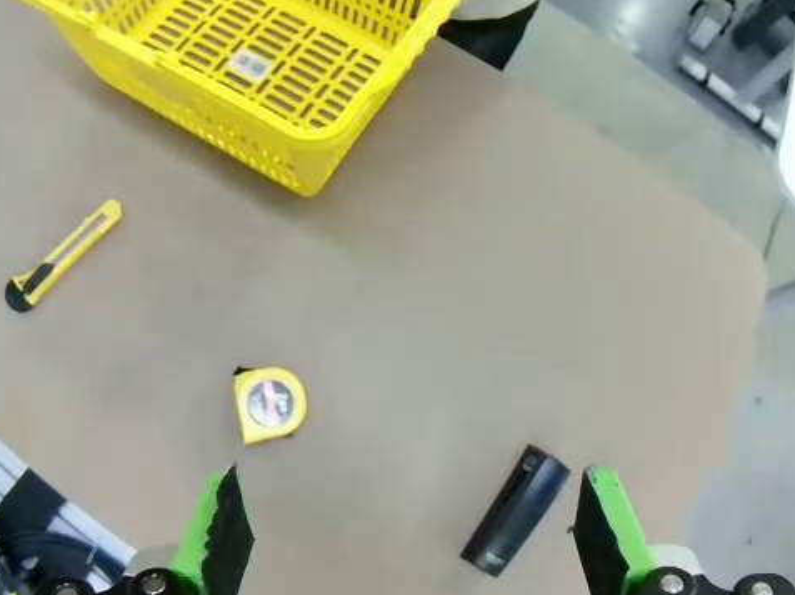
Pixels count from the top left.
Question: Hey, the place where the basket near 262,12 is: how would the yellow tape measure near 269,395 have to move to get there, in the camera's left/right, up/down and forward/back? Measure in inches. Use signs: + is left and up and forward.
Answer: (1.7, 15.4, 4.3)

Question: Would the gripper, opening to 1.2 in, be too small for the yellow tape measure?
Answer: Yes

